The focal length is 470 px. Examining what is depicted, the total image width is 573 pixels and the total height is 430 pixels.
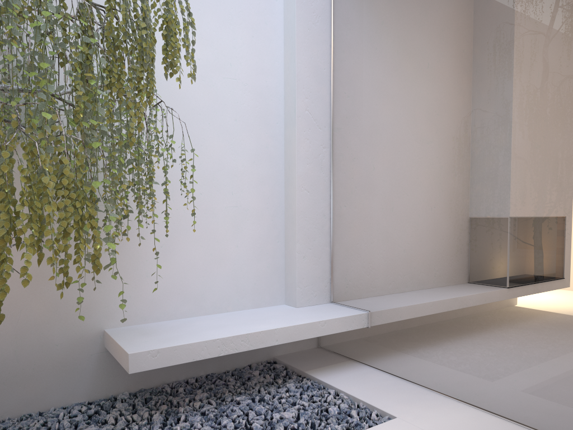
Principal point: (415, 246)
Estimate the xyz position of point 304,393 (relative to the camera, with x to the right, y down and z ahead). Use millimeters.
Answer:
(-681, 898, 2875)

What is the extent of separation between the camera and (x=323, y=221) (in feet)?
11.7

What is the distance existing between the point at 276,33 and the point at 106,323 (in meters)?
2.26

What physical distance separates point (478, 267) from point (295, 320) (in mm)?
1271

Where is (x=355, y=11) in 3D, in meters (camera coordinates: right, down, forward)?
(-0.47, -1.64, 3.29)

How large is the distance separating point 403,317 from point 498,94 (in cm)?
145

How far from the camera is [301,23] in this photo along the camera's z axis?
336cm

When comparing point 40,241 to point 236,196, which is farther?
point 236,196

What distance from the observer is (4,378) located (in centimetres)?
253

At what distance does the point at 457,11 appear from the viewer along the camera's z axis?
2.58m

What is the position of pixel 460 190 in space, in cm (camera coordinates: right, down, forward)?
(22, -31, 261)

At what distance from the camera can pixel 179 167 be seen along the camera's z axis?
3.05 meters

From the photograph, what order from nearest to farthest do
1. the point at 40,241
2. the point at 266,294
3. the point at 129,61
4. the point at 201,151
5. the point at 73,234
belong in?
the point at 40,241 → the point at 129,61 → the point at 73,234 → the point at 201,151 → the point at 266,294

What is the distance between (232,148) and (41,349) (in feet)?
5.30

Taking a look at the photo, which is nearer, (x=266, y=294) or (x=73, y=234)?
(x=73, y=234)

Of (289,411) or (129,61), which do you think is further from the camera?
(289,411)

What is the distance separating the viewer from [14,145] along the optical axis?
1310mm

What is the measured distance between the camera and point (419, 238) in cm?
287

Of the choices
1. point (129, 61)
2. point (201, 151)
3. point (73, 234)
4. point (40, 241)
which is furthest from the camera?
point (201, 151)

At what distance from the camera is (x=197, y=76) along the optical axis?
309 centimetres

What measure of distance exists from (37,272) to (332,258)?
1.77 meters

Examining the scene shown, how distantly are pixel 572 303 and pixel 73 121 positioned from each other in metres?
2.19

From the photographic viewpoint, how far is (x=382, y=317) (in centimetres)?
318
